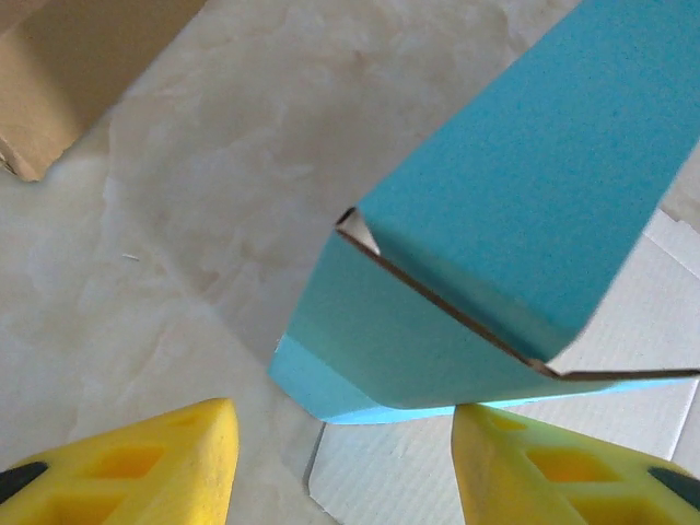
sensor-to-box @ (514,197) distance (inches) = 2.1
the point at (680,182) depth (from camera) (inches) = 10.3
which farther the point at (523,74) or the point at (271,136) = point at (271,136)
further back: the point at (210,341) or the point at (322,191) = point at (322,191)
